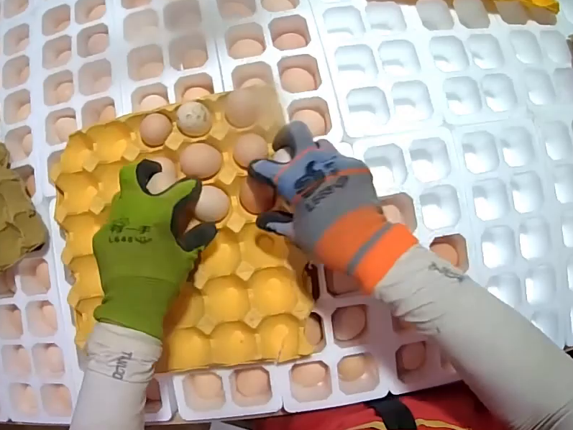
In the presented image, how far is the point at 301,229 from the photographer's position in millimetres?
371

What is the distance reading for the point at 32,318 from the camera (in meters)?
0.506

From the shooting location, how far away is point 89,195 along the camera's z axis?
1.558 ft

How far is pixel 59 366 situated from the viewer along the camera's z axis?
509 millimetres

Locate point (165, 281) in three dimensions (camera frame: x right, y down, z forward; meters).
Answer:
(-0.104, 0.057, 0.367)

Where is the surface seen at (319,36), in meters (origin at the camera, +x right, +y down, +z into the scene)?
(0.049, -0.218, 0.513)

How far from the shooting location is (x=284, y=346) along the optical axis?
47.5cm

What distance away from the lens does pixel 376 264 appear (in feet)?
1.098

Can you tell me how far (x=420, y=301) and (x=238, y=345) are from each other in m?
0.228

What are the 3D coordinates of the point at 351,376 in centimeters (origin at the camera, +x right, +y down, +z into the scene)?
(8.7, 19.8, 52.2)

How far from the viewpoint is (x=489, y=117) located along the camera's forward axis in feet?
1.658

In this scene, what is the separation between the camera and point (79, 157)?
478 millimetres

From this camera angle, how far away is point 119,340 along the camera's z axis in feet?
1.078
